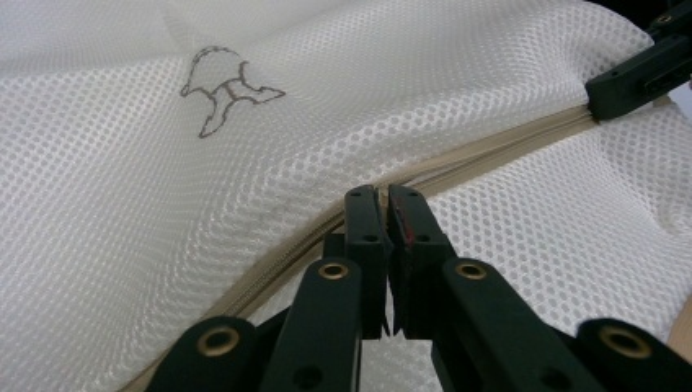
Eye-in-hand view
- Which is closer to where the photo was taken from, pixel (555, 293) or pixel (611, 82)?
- pixel (555, 293)
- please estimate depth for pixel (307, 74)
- about 233 mm
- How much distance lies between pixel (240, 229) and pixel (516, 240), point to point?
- about 96 mm
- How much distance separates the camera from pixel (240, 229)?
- about 112 mm
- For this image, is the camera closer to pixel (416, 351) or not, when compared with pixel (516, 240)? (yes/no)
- yes
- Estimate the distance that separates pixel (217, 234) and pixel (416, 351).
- about 70 mm
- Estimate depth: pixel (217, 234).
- about 114 mm
